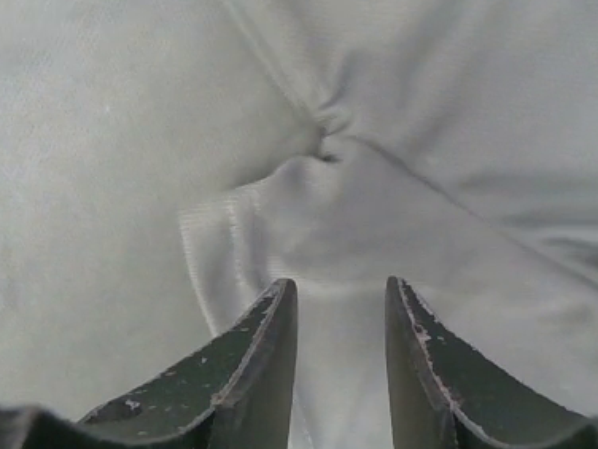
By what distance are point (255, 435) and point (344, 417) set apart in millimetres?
129

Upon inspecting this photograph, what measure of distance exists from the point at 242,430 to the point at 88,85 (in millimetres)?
139

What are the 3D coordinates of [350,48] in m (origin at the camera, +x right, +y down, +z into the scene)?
(0.015, -0.051, 0.179)

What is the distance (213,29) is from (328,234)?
6.7 centimetres

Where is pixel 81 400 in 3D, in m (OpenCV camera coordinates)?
(-0.067, 0.055, 0.202)

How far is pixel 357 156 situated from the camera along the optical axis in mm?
183

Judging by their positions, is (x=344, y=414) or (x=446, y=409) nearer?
(x=446, y=409)

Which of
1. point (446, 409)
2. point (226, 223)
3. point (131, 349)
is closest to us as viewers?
point (446, 409)

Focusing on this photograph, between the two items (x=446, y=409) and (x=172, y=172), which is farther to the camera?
(x=172, y=172)

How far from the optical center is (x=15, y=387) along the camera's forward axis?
201mm

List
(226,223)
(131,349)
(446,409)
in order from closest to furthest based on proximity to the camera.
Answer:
(446,409), (226,223), (131,349)

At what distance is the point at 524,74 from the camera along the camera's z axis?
0.589 ft

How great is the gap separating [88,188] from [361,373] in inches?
3.95

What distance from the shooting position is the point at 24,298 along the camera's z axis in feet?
0.643

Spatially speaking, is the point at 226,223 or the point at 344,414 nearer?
the point at 226,223

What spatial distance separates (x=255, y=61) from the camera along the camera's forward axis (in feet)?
0.592

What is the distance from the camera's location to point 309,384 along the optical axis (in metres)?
0.199

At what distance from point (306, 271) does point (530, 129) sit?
8.0 centimetres

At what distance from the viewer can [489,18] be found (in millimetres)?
176

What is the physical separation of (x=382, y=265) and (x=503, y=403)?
4.34 inches

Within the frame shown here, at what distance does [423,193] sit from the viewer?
0.609 ft

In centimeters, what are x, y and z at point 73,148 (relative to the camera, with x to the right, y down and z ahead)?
(-6.5, -2.2, 18.7)

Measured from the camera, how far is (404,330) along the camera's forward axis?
10.8cm
